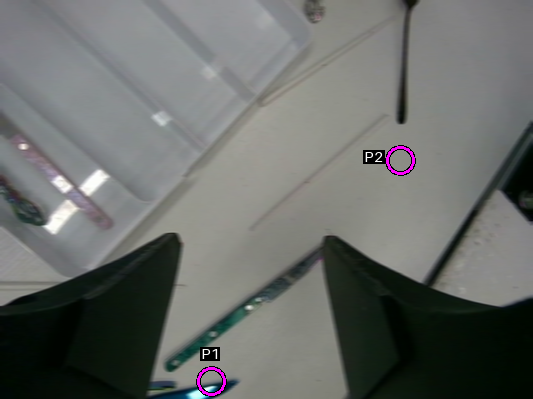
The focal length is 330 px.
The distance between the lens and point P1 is 34 cm.
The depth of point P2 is 43 cm.
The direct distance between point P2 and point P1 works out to 35 cm.
